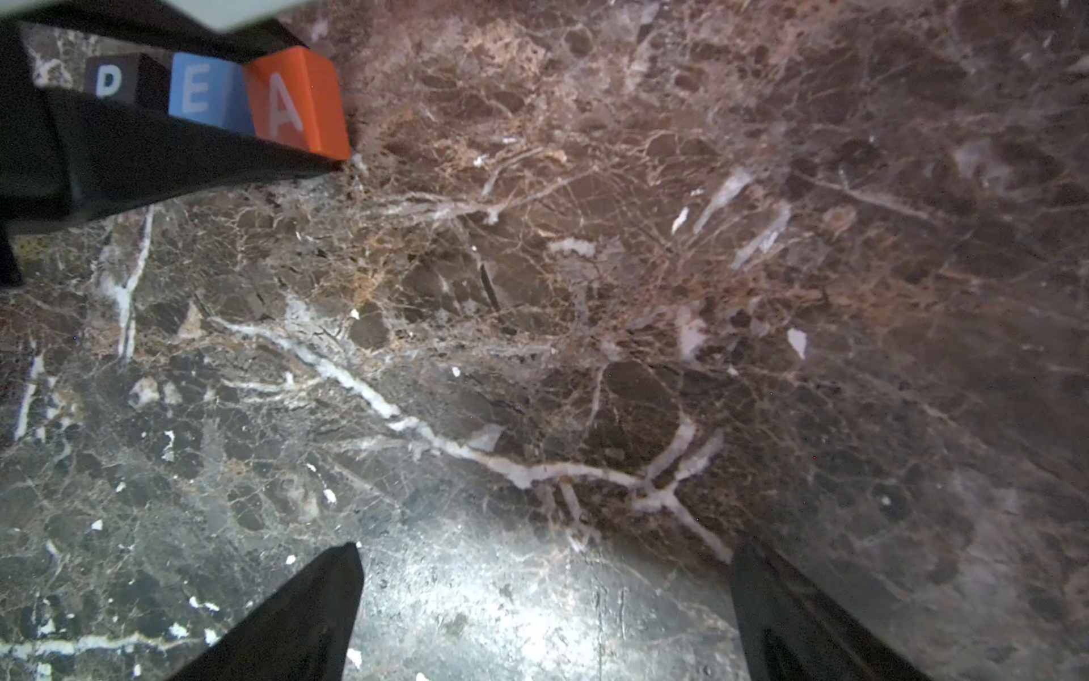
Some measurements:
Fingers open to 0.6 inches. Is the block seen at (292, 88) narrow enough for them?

nope

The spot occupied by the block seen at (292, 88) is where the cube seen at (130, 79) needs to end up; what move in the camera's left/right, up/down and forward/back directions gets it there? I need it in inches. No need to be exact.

right: 3 inches; down: 1 inch; back: 1 inch

